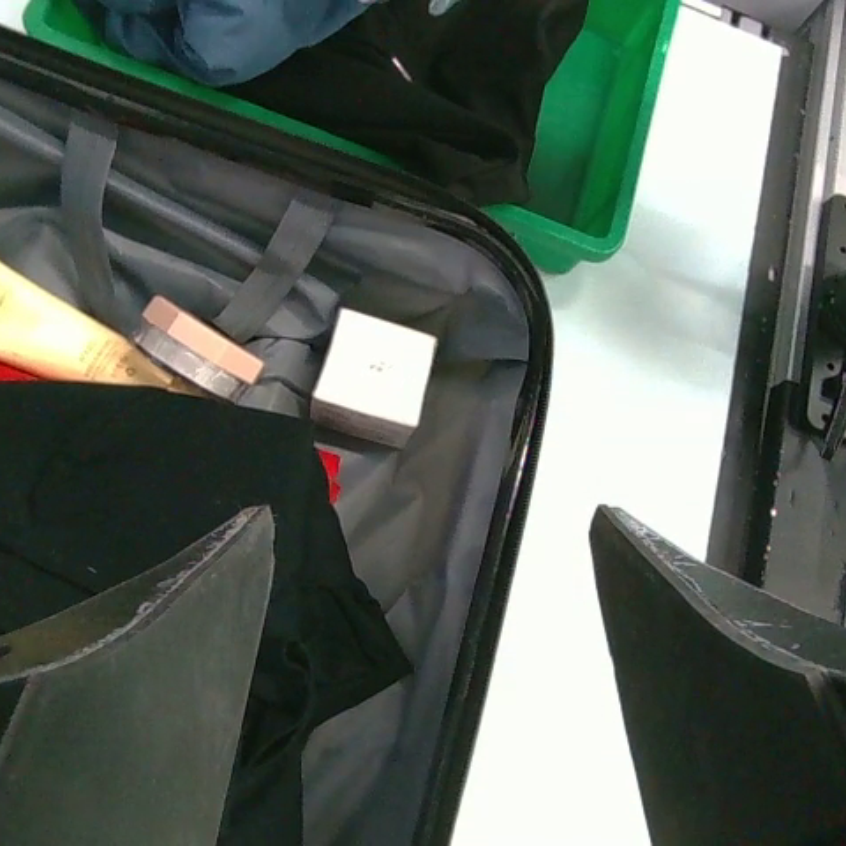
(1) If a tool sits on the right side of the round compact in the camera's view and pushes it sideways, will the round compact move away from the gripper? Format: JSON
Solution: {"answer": "yes"}
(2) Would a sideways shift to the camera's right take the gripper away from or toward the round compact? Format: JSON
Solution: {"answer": "away from"}
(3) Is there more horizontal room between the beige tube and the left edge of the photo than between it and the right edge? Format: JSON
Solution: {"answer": "no"}
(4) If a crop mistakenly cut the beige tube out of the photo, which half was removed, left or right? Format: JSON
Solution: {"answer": "left"}
